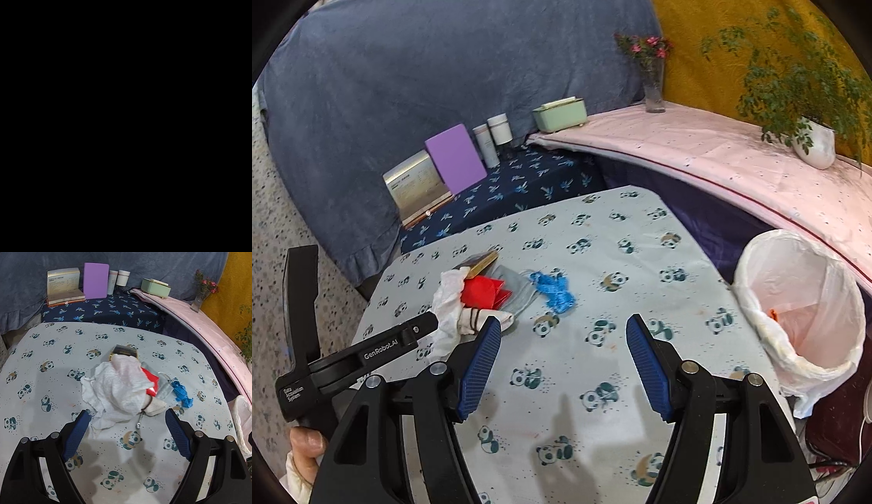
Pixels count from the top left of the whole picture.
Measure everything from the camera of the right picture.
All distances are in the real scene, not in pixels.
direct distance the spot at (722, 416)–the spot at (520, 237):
406 mm
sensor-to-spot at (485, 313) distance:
277 mm
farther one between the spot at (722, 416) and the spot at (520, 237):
the spot at (520, 237)
